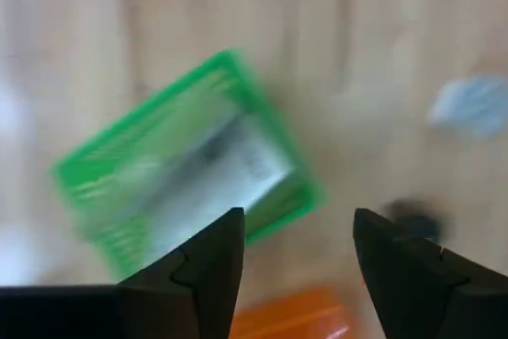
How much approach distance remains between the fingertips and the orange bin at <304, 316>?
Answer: 4.0 inches
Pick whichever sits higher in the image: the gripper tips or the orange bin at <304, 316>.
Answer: The gripper tips
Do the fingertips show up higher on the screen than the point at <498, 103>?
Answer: No
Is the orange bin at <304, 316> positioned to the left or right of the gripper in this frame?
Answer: Right
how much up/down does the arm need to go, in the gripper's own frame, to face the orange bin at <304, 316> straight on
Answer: Down: 5.7 inches
